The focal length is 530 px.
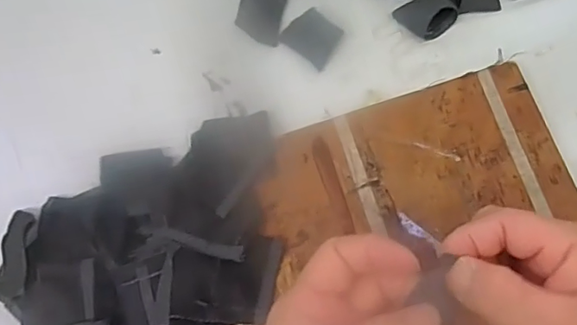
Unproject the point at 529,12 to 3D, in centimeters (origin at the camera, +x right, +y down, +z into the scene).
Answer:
(18.6, -11.6, 38.1)

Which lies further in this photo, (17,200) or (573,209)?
(17,200)

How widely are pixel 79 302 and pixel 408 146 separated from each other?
231mm

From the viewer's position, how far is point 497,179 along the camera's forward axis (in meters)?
0.346

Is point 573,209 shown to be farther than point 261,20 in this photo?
No

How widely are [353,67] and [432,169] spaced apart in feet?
0.320

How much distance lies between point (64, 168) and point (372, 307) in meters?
0.266

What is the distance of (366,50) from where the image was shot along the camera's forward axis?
0.391 metres

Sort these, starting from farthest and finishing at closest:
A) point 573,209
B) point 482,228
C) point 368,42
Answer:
point 368,42 > point 573,209 > point 482,228

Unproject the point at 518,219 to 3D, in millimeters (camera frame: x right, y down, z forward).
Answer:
(101, 24, 225)

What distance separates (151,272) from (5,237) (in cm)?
11.3

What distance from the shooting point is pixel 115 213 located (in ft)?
1.223

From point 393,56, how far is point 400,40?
0.015m

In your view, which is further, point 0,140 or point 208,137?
point 0,140

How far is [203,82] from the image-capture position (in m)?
0.407

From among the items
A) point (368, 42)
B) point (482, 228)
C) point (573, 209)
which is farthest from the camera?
point (368, 42)

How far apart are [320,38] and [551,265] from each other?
242mm

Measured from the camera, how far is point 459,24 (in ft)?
1.264

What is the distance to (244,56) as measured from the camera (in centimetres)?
40.3

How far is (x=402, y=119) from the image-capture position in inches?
14.30

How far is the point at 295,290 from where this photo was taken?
0.231 m

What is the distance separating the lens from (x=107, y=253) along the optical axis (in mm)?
362

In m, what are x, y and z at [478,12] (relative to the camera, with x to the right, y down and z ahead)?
(0.148, -0.116, 0.386)
